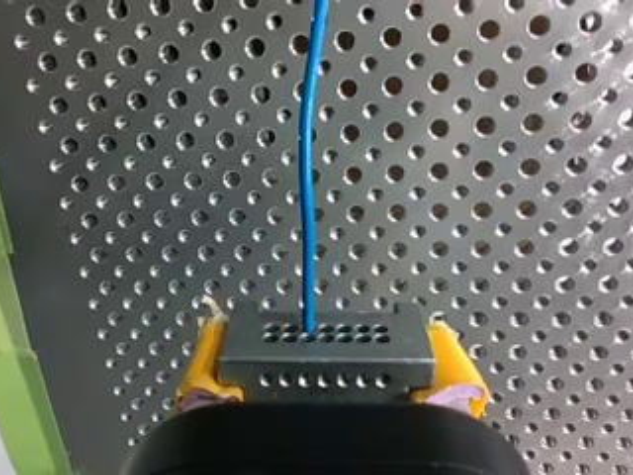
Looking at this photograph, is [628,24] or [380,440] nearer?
[380,440]

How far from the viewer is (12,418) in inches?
15.00

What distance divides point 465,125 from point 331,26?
0.07 m

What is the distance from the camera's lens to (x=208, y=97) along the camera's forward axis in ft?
0.91

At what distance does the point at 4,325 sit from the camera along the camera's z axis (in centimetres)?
35.0

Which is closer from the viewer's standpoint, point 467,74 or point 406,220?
point 467,74

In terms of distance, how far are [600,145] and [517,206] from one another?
4.3 centimetres

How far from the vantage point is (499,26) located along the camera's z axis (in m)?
0.25

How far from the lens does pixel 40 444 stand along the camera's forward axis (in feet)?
1.27

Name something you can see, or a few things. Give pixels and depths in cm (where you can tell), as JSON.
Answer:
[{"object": "black connector", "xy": [327, 351], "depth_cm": 12.2}, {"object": "blue cable", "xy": [307, 157]}]

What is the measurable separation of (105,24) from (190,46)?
3.9 centimetres

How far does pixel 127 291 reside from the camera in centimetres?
32.9

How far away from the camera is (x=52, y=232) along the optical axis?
320 millimetres

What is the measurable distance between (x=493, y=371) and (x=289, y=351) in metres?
0.23

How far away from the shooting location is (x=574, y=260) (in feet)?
0.94

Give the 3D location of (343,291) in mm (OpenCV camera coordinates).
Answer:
(14, 28, 310)

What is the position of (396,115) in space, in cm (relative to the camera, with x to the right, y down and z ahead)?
(3.6, -5.5, 27.0)

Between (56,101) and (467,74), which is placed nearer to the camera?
(467,74)
